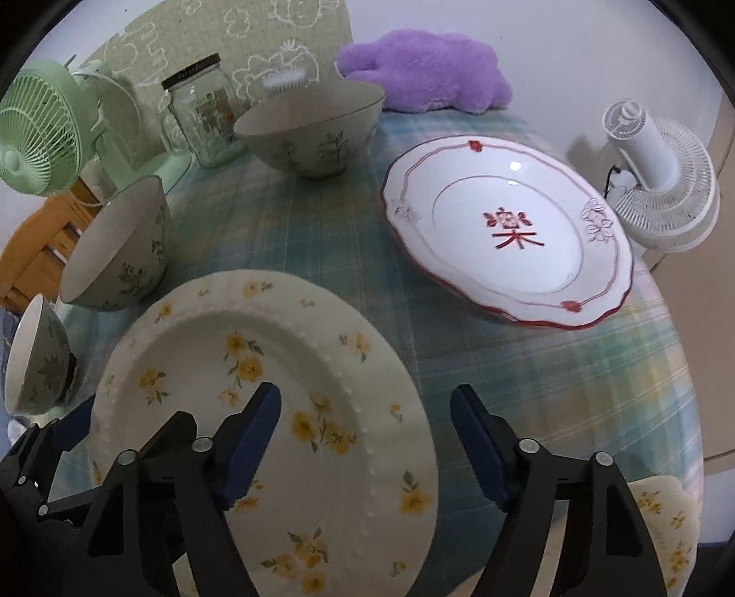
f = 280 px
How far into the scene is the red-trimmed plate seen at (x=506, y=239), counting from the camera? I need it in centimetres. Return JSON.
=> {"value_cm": 16.6}
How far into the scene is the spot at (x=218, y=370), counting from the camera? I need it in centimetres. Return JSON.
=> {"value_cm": 13.9}
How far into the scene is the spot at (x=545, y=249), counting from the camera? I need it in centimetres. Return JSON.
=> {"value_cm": 15.9}
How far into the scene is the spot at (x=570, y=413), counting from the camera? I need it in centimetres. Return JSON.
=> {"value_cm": 11.5}
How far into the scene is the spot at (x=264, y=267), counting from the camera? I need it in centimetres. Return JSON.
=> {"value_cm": 18.3}
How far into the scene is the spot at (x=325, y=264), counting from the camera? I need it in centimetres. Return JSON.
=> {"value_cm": 17.8}
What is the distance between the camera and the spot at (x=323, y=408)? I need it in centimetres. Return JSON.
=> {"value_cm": 11.9}
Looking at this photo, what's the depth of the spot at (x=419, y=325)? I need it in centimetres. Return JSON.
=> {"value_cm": 15.1}
